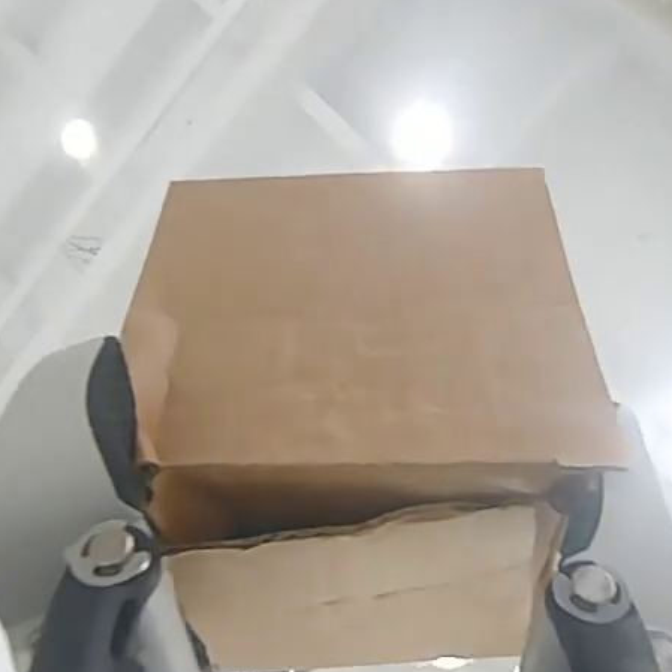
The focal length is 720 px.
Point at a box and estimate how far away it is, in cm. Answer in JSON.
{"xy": [367, 377], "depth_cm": 11.3}
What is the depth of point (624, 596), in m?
0.088
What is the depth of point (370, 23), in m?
6.142
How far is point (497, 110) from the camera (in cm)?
570.0
